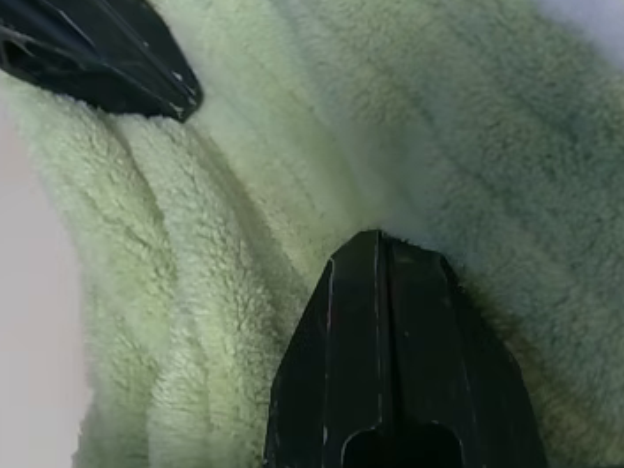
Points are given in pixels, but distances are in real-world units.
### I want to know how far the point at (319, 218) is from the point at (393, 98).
3 cm

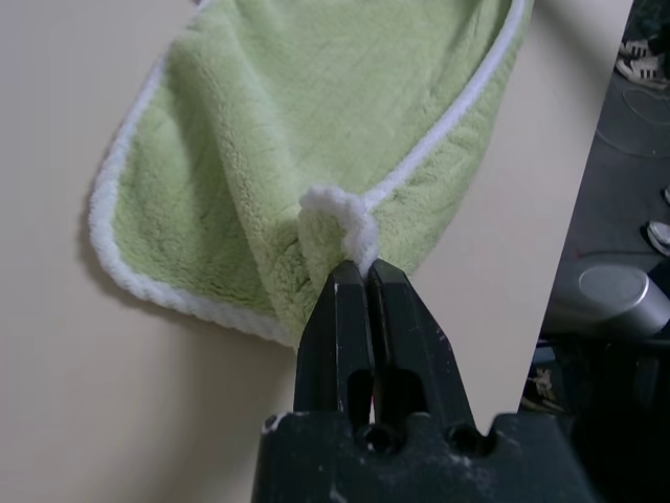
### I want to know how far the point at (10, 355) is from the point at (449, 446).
17 cm

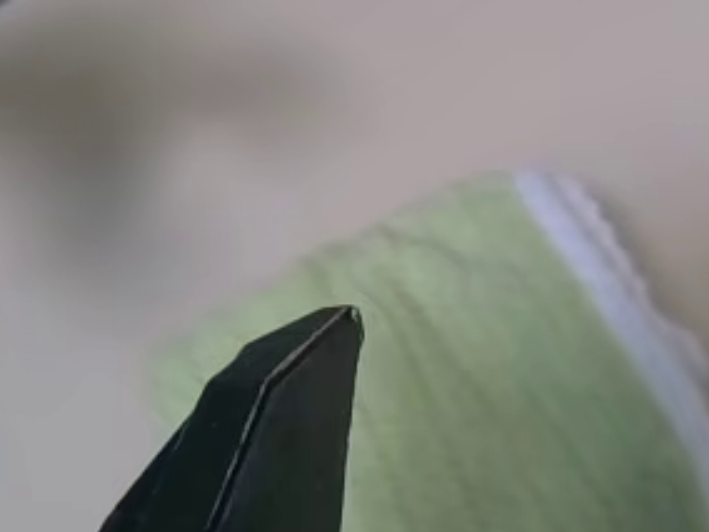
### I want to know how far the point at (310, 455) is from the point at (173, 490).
2 cm

